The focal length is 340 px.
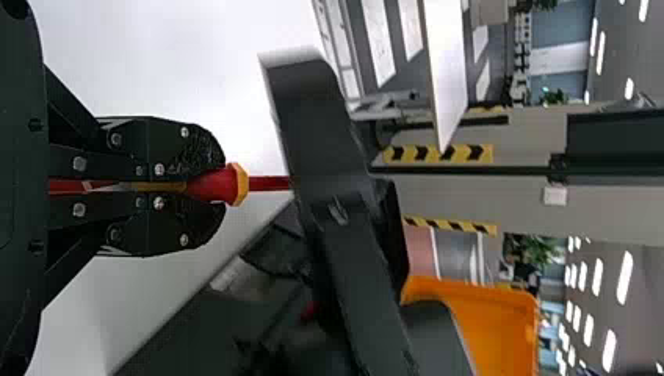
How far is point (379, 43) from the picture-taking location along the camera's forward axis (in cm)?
247.0

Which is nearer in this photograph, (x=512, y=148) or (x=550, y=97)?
(x=512, y=148)

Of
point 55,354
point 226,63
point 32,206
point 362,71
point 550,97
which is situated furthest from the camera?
point 550,97

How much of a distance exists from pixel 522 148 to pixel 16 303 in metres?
2.657

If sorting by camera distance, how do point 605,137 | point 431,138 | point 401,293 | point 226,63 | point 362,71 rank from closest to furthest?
point 226,63
point 401,293
point 605,137
point 362,71
point 431,138

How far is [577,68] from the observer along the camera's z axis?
10.715 metres

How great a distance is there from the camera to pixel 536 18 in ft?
35.828

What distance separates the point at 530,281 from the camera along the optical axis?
1008.5 centimetres

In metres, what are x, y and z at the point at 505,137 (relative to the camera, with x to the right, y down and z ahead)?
(1.231, -0.353, 2.408)

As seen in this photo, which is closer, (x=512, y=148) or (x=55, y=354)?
(x=55, y=354)

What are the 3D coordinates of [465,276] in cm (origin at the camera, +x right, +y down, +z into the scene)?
(241.3, 162.8, 611.2)

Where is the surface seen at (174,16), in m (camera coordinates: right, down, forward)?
(-0.159, -0.171, 0.339)

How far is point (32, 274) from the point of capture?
87 mm

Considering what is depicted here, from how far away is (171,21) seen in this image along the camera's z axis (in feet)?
1.106

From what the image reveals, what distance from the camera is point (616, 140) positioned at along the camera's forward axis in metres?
1.346

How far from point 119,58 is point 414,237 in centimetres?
343.8

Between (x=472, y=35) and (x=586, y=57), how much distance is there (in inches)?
294.22

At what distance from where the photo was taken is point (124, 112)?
0.991 ft

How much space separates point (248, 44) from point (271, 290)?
300 millimetres

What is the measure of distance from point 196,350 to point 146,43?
0.283 m

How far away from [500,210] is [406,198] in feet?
2.319

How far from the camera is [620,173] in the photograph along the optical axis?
1300mm

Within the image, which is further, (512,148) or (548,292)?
(548,292)
